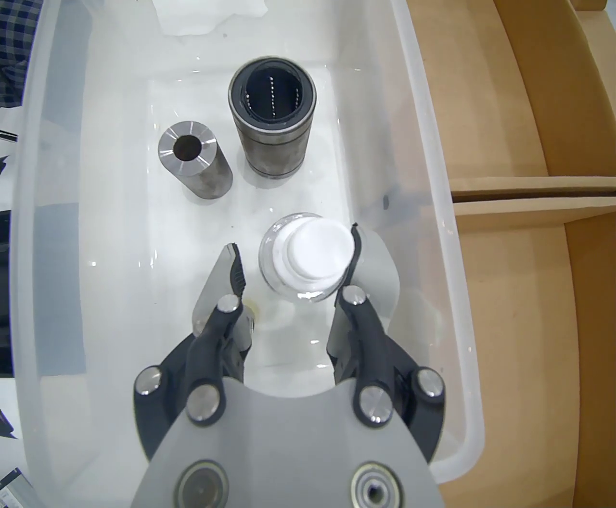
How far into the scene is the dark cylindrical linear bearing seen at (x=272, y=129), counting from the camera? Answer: 13.1 cm
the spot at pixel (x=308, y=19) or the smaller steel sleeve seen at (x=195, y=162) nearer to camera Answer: the smaller steel sleeve seen at (x=195, y=162)
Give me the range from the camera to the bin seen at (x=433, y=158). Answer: 10.6 cm
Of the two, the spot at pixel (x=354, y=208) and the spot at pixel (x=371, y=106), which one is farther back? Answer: the spot at pixel (x=354, y=208)
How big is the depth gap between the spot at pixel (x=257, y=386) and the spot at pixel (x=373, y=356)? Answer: 11.6 cm
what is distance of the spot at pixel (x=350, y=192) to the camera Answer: 20.3 cm
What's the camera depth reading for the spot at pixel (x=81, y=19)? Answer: 12.4 cm
